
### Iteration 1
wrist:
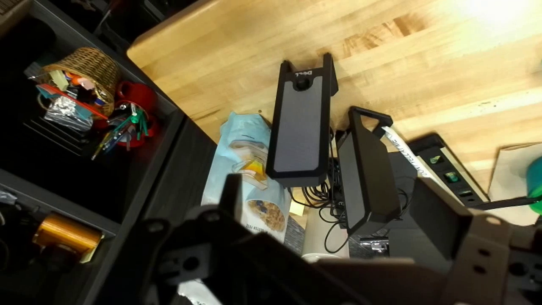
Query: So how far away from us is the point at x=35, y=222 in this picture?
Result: about 69.9 cm
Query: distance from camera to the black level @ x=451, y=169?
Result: about 49.3 cm

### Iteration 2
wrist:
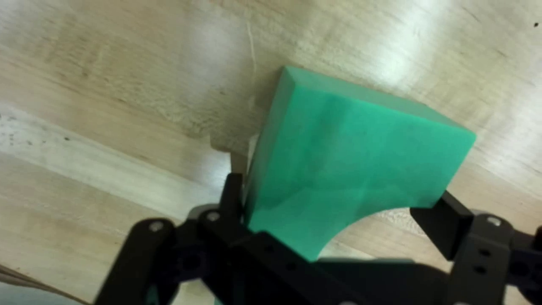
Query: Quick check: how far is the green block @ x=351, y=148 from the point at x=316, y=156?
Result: about 1.4 cm
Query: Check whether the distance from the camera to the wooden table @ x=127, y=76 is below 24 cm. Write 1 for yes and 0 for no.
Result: 1
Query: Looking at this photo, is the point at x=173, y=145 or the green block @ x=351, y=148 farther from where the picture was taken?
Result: the point at x=173, y=145
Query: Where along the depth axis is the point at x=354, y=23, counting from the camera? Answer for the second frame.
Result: about 13.5 cm

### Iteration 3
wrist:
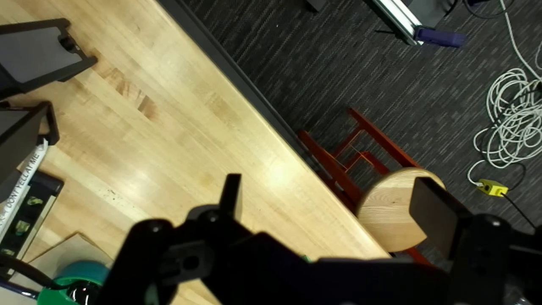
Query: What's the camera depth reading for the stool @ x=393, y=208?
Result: about 102.3 cm

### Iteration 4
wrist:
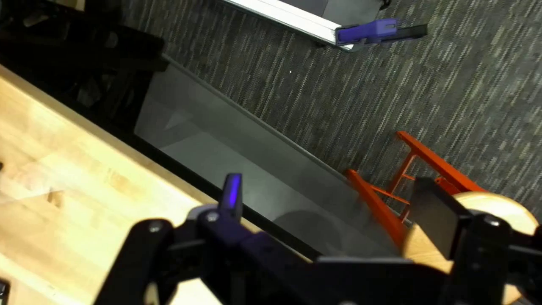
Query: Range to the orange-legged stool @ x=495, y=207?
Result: about 74.8 cm
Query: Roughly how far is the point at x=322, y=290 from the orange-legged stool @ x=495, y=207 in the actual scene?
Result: about 86.2 cm
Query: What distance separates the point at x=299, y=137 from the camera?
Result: about 140.5 cm
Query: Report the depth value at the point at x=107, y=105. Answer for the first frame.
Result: about 83.0 cm
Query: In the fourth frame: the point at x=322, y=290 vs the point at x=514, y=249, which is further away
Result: the point at x=514, y=249
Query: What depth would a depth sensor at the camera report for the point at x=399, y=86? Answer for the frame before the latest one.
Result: about 158.9 cm
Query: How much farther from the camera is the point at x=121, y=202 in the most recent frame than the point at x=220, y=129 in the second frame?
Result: 31.0 cm
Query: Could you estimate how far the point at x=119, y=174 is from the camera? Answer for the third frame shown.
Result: about 50.2 cm
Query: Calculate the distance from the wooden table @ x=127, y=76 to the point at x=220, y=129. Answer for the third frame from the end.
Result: about 4.8 cm
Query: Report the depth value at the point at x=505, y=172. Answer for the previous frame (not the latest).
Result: about 191.5 cm
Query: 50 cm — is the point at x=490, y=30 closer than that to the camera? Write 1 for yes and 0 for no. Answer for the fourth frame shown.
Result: 0
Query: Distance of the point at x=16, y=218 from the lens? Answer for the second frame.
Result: about 17.0 cm
